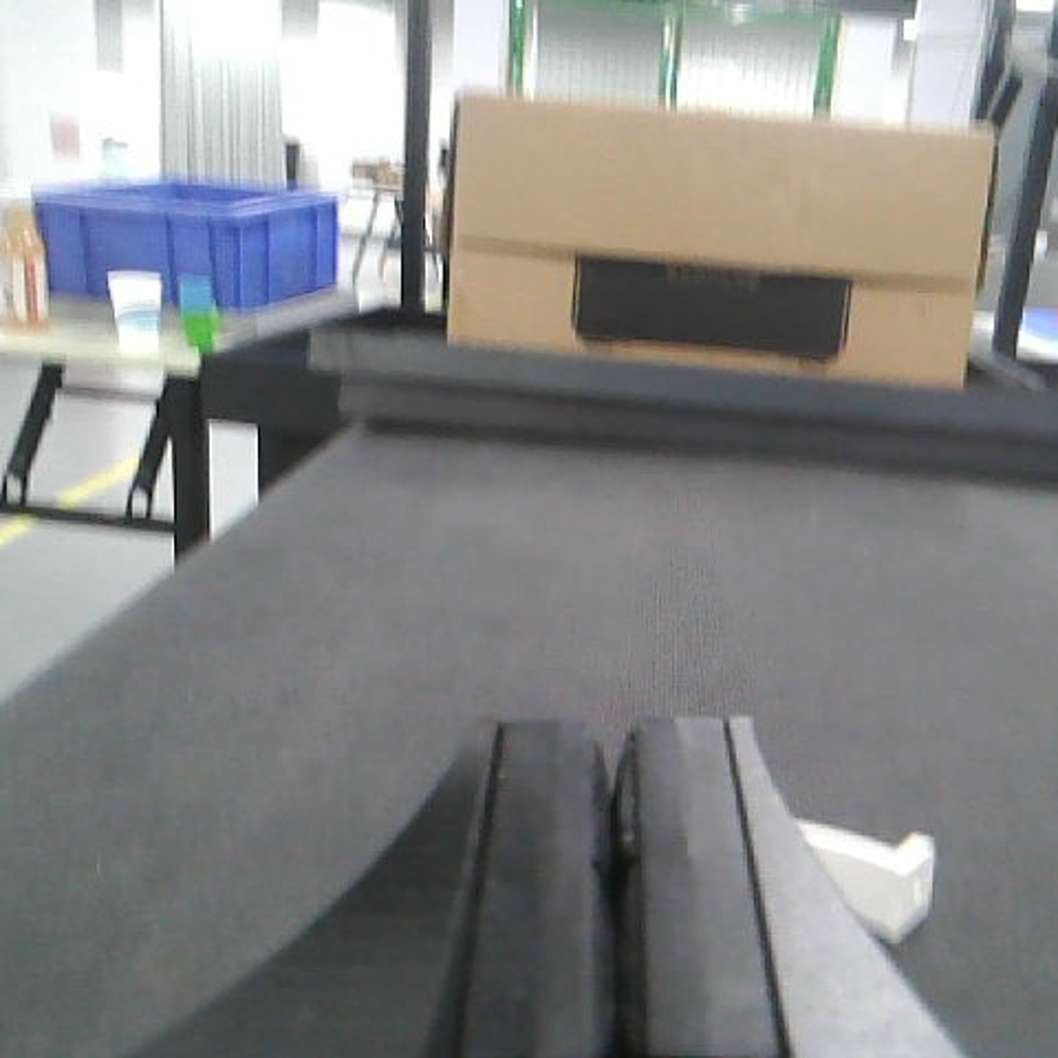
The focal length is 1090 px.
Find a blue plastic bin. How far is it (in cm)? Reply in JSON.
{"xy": [188, 241], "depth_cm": 146.6}
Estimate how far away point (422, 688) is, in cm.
52.0
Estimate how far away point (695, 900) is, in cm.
8.5
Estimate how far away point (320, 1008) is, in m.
0.07
